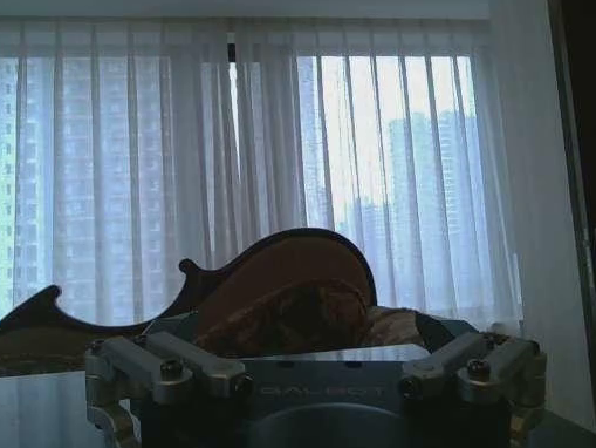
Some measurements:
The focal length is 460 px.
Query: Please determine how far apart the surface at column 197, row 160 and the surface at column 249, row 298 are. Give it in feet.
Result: 3.3
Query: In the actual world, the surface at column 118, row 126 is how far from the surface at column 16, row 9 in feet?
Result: 2.4
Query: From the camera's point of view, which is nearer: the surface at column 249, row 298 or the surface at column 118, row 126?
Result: surface at column 249, row 298
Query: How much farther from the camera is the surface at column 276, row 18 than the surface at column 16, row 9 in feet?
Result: 1.4
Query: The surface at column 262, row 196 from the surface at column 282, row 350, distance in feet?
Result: 3.7
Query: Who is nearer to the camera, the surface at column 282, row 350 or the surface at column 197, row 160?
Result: surface at column 282, row 350
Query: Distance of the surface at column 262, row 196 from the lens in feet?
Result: 8.5
